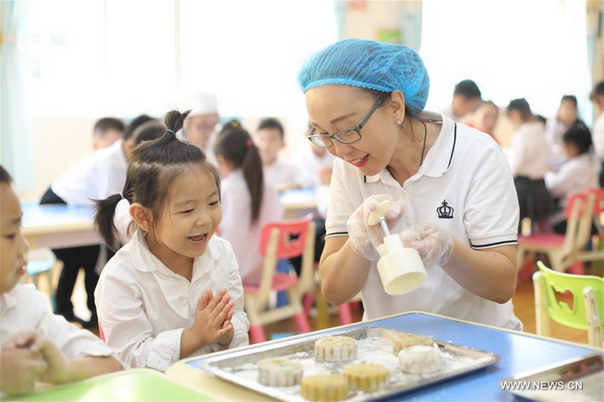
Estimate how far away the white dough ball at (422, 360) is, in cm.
108.3
